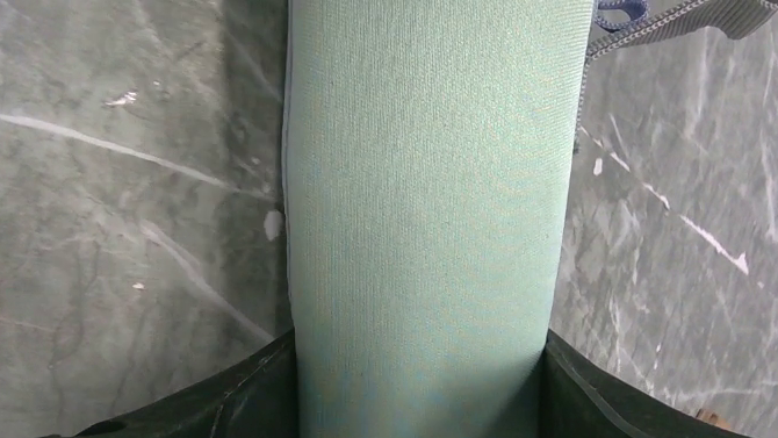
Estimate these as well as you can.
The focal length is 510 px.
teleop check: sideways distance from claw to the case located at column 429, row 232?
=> Maybe 0.3 cm to the right.
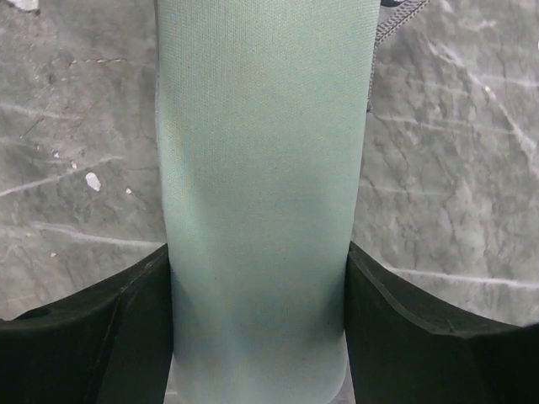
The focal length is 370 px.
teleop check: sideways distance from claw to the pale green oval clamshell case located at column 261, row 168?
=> Maybe 0.2 cm to the right.
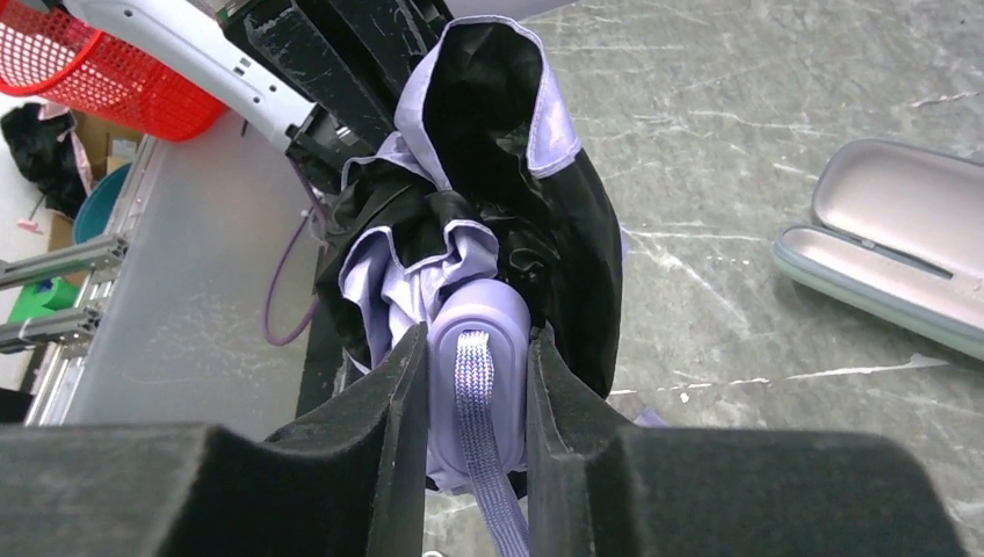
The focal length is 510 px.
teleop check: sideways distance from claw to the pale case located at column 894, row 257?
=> Maybe 30.7 cm to the right.
